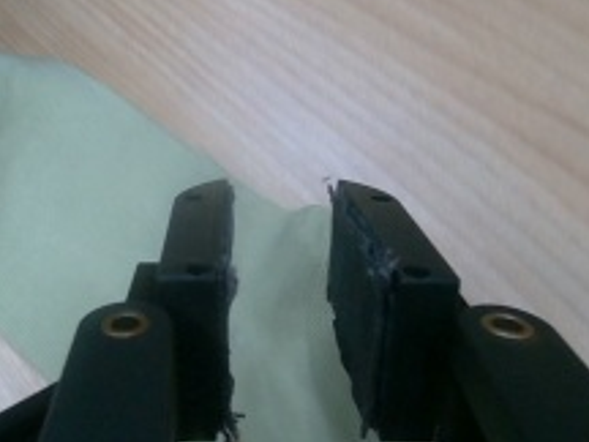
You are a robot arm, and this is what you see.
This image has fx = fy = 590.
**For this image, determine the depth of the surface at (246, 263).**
Around 166 millimeters.

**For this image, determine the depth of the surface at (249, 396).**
Around 151 millimeters.

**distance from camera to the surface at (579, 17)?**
Around 206 millimeters.

